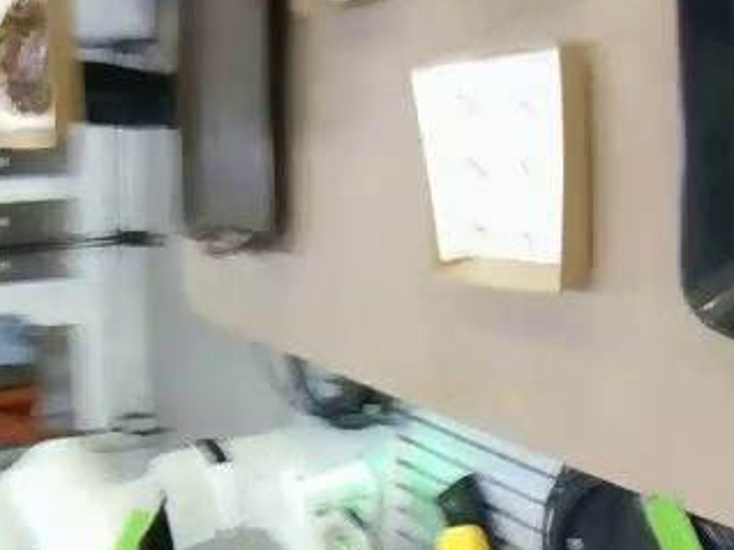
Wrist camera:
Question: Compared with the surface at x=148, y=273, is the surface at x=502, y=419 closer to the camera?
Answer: yes

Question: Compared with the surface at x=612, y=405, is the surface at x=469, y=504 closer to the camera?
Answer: no

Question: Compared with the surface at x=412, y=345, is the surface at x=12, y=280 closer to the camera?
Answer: no

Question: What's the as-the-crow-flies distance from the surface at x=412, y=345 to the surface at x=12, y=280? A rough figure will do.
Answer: 155 inches

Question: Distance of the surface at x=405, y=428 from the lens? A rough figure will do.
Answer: 37 inches

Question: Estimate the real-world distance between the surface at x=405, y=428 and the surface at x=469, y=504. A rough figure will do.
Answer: 6 inches

